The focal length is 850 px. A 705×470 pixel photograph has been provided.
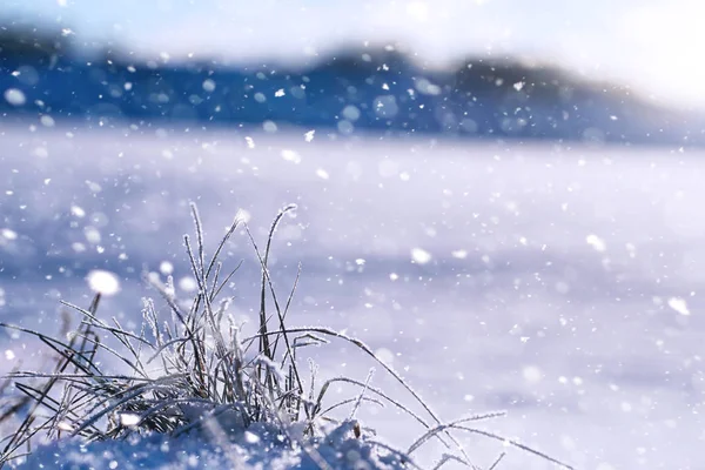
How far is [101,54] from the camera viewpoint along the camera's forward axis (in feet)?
95.8

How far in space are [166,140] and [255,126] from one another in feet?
17.3

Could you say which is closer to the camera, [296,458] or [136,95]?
[296,458]

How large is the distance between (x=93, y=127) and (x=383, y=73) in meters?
15.8

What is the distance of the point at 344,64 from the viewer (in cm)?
2681

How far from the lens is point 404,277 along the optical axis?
18.6ft

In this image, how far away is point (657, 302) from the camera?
537 cm

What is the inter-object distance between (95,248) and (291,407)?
4785 millimetres

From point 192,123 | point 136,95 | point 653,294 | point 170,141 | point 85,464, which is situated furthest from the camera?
point 136,95

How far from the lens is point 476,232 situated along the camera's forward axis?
25.5 feet

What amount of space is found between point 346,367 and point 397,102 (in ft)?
81.5

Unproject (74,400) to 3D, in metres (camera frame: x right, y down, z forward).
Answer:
(-0.52, 0.31, 1.61)

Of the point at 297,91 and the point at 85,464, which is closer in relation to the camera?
the point at 85,464

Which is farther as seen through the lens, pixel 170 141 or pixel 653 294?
pixel 170 141

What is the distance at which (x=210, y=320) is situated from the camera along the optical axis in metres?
1.50

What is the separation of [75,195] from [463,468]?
21.5 feet

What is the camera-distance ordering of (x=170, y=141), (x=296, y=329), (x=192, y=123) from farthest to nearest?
(x=192, y=123) → (x=170, y=141) → (x=296, y=329)

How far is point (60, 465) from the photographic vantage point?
120 cm

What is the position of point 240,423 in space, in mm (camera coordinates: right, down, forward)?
(-184, 310, 1400)

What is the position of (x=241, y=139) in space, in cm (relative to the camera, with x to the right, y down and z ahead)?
(-234, -201, 1792)

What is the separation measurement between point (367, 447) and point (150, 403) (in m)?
0.43

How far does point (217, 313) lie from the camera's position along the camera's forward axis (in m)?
1.55

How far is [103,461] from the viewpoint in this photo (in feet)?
4.00
